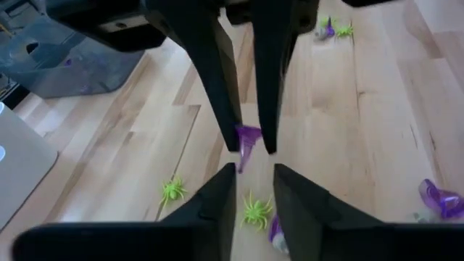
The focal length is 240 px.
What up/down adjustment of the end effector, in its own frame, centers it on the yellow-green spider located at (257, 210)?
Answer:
2.8 in down
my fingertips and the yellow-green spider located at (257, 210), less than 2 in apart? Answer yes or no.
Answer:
no
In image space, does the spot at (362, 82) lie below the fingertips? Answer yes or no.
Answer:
no
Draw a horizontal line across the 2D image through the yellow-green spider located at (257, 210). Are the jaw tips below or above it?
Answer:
above
